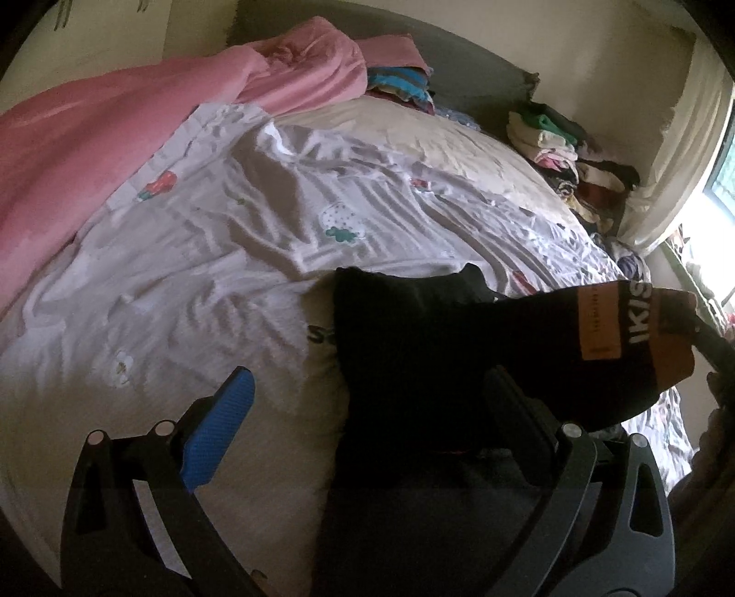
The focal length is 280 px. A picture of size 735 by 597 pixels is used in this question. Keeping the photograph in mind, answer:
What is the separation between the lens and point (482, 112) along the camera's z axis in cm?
153.4

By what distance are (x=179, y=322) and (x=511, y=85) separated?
2.213 metres

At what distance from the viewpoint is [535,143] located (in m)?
1.296

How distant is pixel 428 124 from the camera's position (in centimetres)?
108.4

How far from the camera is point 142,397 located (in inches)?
5.98

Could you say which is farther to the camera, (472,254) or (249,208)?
(472,254)

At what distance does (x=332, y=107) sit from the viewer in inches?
33.57

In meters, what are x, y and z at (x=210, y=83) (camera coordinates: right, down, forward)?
(-0.308, -0.412, 0.378)

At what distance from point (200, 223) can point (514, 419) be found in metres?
0.345

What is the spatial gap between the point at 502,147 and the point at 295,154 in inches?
53.69

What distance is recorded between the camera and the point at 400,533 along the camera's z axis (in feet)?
0.424

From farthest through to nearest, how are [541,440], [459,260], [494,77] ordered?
[494,77], [459,260], [541,440]

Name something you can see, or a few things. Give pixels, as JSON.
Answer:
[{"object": "small black garment", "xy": [427, 349]}]

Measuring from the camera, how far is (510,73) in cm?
134.0

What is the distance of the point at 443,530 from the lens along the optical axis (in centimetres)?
13.2

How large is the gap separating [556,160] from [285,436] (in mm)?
1837

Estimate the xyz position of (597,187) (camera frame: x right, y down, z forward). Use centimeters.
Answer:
(149.7, -68.1, 128.5)

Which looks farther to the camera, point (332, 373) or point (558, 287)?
point (558, 287)
